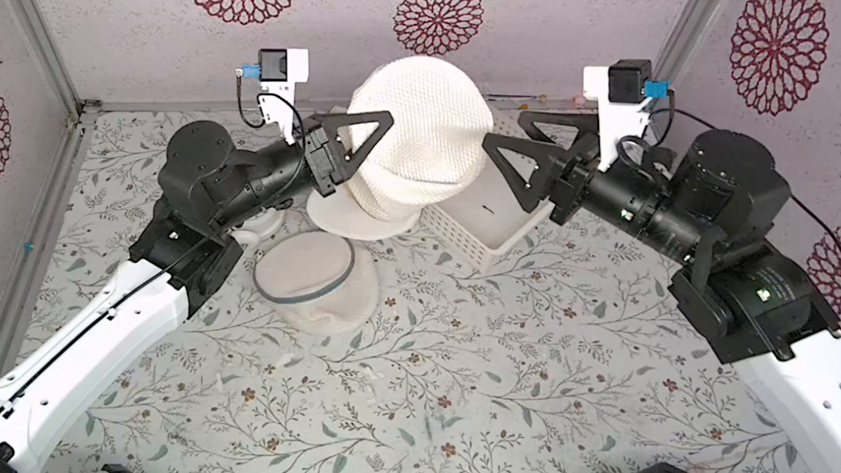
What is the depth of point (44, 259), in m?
1.03
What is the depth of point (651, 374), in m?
0.89
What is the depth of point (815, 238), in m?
0.86
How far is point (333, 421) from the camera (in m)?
0.85
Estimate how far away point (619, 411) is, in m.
0.86
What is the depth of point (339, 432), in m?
0.84
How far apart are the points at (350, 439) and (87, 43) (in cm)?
83.8
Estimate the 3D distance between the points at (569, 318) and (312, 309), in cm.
40.2
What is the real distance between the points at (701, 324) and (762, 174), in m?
0.12
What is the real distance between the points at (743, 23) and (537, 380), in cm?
67.8
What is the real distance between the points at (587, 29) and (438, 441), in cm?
79.4
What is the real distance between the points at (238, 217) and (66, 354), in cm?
18.9
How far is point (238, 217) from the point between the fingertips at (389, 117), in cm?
18.2
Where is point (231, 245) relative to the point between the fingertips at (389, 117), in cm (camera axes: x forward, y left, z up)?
-6.4, 15.0, -12.2
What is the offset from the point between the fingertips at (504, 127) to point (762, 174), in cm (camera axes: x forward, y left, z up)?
-16.7, -14.0, -4.3
